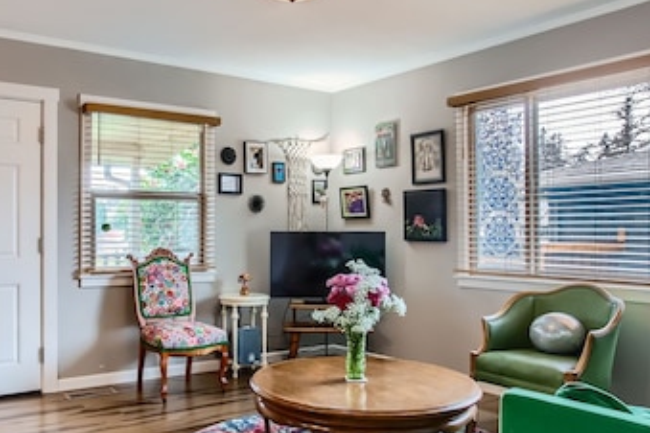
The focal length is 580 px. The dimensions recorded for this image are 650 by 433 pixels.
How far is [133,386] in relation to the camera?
4216 millimetres

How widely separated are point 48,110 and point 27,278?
1228mm

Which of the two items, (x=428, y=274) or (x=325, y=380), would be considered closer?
(x=325, y=380)

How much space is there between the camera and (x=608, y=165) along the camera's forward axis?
3.81m

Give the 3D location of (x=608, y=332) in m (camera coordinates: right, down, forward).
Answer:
(1.51, 0.63, 3.36)

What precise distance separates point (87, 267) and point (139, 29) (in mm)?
1761

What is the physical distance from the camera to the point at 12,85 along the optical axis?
3.85 metres

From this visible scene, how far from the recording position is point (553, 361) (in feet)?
11.2

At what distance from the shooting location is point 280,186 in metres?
5.33

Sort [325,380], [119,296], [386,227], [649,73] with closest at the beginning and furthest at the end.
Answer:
[325,380] → [649,73] → [119,296] → [386,227]

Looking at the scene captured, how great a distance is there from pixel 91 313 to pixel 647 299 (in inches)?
144

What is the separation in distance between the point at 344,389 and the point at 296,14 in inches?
91.1

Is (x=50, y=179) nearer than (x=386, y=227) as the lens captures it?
Yes

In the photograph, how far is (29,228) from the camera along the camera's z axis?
12.9 ft

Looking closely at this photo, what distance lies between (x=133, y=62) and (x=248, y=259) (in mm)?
1900

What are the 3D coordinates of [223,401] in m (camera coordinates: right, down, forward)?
(-0.71, 1.28, 3.93)

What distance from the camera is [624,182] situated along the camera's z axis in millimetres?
3747

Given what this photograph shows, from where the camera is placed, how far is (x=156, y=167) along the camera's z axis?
14.9 feet

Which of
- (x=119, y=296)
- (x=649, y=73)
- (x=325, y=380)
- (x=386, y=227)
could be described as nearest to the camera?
(x=325, y=380)

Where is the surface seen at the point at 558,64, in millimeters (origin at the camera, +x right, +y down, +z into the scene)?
(1487, -984, 4018)

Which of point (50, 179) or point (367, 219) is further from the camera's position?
point (367, 219)

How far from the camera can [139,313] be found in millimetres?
4181

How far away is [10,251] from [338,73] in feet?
10.0
